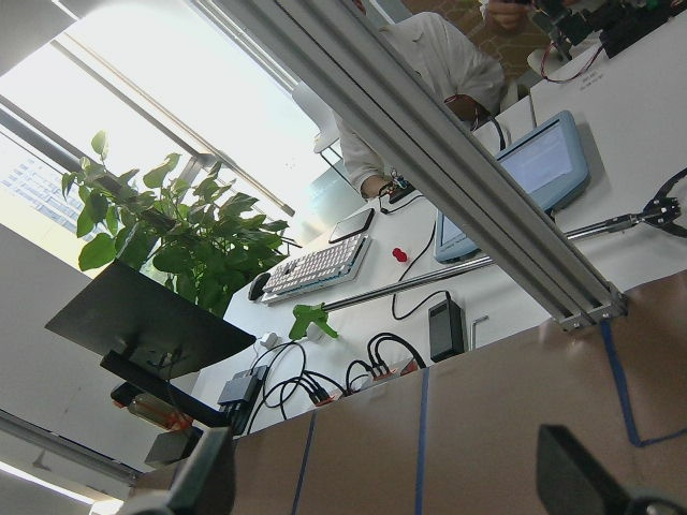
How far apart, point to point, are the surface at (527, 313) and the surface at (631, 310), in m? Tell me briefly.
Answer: My estimate is 0.210 meters.
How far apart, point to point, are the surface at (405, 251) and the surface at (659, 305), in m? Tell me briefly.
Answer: My estimate is 0.613 meters.
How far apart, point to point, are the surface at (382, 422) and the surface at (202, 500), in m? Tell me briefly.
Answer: My estimate is 0.606 meters.
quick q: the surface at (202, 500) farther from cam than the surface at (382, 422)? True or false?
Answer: false
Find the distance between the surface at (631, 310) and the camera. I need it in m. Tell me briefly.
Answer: About 0.503 meters.
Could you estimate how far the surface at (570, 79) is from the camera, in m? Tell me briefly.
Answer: Estimated at 0.987 meters.
